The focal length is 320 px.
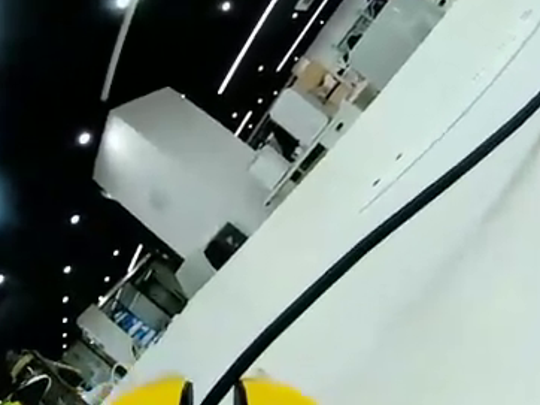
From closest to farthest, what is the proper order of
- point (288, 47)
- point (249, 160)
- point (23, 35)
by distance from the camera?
point (23, 35), point (249, 160), point (288, 47)

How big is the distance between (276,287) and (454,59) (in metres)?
0.389

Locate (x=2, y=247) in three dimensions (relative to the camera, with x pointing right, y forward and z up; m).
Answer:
(-3.055, 2.645, -0.473)

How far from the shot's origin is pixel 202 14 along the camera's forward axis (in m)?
3.445

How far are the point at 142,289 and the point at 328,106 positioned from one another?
3.880 meters

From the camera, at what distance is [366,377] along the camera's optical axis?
0.411ft

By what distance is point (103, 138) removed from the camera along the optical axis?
291.7cm

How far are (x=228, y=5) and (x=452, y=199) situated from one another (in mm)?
4409

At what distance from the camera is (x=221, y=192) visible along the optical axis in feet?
9.549

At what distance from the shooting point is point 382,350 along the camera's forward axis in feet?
0.433

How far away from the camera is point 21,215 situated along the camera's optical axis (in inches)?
108.05

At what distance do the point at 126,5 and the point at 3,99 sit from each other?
4.165 feet

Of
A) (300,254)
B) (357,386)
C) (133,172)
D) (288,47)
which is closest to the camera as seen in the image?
(357,386)

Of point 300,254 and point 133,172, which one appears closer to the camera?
point 300,254

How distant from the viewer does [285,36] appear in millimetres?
5244

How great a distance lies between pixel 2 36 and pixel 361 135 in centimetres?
242.0

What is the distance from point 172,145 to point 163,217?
769mm

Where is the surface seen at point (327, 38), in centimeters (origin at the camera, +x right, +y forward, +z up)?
(126.2, 563.2, 325.1)

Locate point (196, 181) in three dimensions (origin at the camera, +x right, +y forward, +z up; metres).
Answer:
(-0.669, 2.823, 0.194)

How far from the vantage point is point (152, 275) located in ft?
15.131

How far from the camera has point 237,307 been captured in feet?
1.582

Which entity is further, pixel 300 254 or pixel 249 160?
pixel 249 160

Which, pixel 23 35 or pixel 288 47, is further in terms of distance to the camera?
pixel 288 47
